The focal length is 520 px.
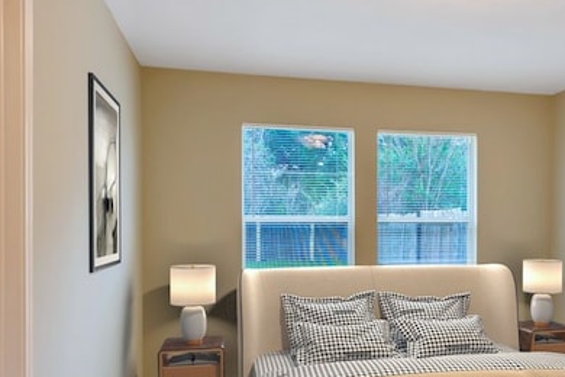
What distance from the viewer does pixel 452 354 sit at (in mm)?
2884

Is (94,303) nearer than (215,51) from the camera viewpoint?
Yes

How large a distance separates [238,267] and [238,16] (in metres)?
1.84

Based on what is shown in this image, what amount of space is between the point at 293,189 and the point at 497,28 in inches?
74.7

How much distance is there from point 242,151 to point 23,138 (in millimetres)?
2403

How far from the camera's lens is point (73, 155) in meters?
2.30

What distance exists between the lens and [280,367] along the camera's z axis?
2.86 meters

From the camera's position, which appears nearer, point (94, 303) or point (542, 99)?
point (94, 303)

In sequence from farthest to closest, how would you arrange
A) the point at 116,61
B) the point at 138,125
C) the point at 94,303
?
the point at 138,125, the point at 116,61, the point at 94,303

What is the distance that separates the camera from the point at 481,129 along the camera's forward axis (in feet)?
14.1

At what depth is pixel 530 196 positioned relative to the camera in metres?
4.28

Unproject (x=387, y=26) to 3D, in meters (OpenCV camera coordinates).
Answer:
(0.62, -0.93, 3.05)

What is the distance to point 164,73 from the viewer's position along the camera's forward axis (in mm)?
4053

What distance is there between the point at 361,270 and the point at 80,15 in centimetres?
226

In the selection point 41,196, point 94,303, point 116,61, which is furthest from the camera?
point 116,61

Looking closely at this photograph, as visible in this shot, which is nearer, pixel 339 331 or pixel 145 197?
pixel 339 331

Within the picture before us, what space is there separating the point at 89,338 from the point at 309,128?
2.31 meters

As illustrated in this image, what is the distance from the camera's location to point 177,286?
350 cm

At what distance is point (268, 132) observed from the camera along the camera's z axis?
4.15 metres

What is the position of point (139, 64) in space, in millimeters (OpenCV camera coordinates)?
(-1007, -878, 3989)

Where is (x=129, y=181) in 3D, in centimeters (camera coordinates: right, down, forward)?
(-98, -3, 356)

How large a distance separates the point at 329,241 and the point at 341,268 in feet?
1.81

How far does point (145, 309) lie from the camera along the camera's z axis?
154 inches
